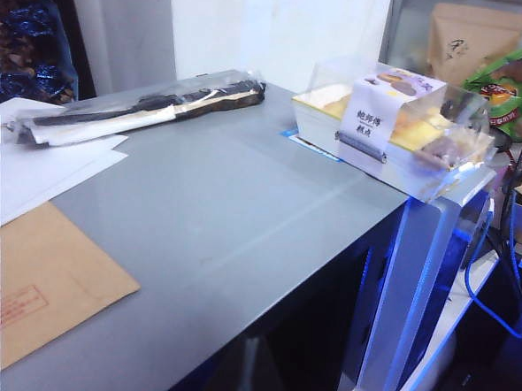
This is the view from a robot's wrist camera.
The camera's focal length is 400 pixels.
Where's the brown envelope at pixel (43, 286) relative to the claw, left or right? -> The answer is left.
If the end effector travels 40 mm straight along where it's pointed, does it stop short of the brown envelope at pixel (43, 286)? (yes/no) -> yes
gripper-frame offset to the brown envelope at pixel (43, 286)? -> Shift 102 mm to the left, 51 mm down and 70 mm forward.
